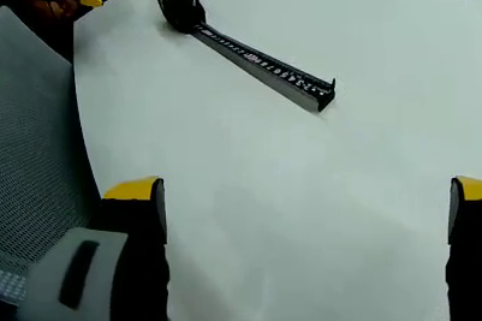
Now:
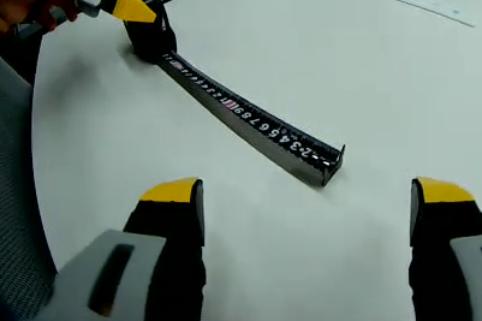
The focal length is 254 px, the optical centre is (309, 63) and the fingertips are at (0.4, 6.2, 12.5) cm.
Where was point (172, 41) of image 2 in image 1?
[202, 14]
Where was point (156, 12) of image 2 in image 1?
out of view
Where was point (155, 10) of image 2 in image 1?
out of view
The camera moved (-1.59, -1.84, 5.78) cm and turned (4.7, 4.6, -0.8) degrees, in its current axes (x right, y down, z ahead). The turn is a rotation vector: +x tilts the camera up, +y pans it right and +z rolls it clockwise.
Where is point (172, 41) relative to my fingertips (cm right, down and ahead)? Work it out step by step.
In image 1: (202, 14)
Lens distortion: too large to triangulate
Depth by eye: about 27.3 cm
Right of the camera: about -16.4 cm
Down from the camera: about -2.6 cm
Offset = (right, down, depth) - fingertips = (-16.4, -2.6, 27.3) - (0.4, 6.2, 12.5) = (-16.8, -8.8, 14.8) cm
Between the fingers? no
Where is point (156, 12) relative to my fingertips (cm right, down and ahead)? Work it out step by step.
In image 1: out of view, so can't triangulate
Depth by eye: about 25.0 cm
Right of the camera: about -17.5 cm
Down from the camera: about -5.8 cm
Offset = (right, down, depth) - fingertips = (-17.5, -5.8, 25.0) - (0.4, 6.2, 12.5) = (-17.9, -12.0, 12.5) cm
Between the fingers? no
